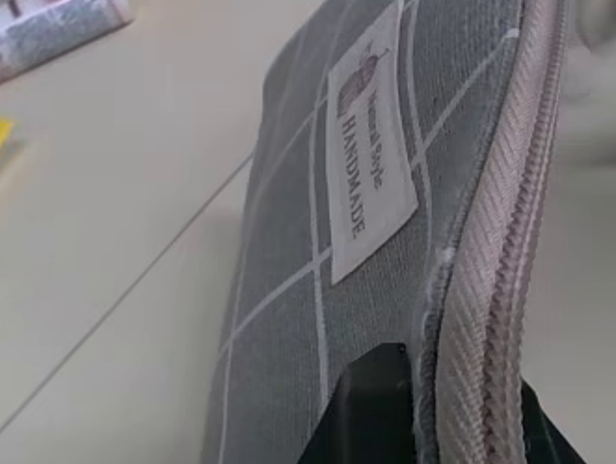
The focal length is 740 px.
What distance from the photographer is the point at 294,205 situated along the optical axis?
0.494 feet

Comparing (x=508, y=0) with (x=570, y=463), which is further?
(x=508, y=0)

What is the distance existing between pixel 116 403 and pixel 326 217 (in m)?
0.116

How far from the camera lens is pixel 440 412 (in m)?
0.066

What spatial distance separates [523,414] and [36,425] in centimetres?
19.0

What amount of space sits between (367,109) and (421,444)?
3.33 inches

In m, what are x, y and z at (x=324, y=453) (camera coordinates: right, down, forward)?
(0.002, 0.021, 0.068)

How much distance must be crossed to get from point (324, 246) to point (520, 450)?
72mm

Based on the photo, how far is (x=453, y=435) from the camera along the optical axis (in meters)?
0.064

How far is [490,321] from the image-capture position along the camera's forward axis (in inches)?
2.77

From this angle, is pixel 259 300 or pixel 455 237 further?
pixel 259 300

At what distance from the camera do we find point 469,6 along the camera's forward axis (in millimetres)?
121

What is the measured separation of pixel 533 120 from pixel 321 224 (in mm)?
54

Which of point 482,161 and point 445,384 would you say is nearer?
point 445,384

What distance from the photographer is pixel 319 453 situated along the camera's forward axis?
0.226 ft

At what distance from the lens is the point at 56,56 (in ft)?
1.596

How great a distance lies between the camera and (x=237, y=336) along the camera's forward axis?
0.504 ft

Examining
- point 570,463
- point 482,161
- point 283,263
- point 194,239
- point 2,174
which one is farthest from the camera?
point 2,174

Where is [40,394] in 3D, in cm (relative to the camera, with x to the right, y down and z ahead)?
(-8.4, 5.1, 23.3)

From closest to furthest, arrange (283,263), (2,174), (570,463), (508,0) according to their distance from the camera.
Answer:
1. (570,463)
2. (508,0)
3. (283,263)
4. (2,174)

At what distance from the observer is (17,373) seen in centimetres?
24.5

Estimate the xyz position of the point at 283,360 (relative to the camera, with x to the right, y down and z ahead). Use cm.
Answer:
(-0.4, 2.3, 12.9)

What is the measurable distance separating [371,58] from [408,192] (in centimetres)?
4.7
